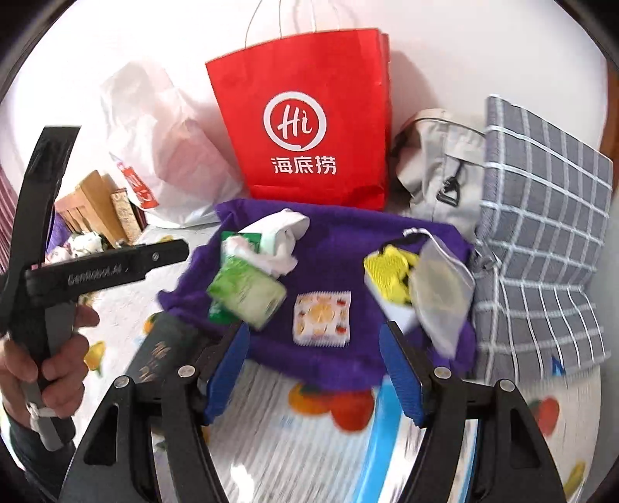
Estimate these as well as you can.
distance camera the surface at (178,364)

around 0.178m

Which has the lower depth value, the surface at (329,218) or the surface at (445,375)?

the surface at (445,375)

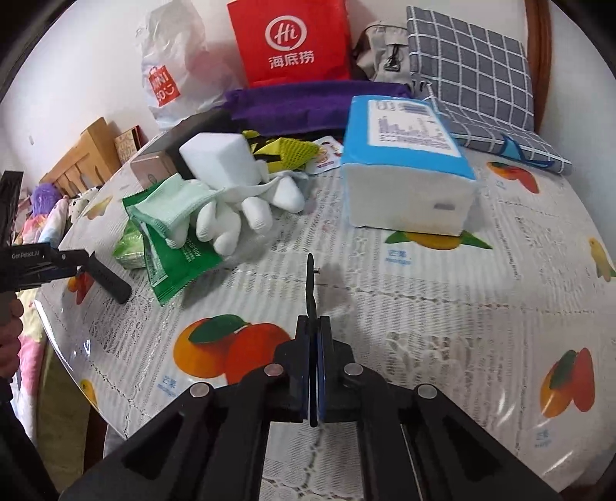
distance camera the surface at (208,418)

around 0.056m

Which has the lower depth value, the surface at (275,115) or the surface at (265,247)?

the surface at (265,247)

